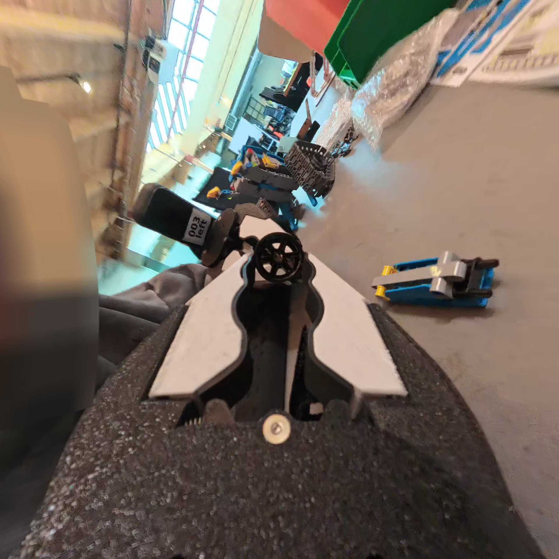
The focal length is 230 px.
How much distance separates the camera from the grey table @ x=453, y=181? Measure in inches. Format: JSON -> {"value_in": 6.9}
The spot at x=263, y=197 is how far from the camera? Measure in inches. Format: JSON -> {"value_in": 17.2}
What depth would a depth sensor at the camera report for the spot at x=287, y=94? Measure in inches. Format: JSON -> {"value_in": 93.3}
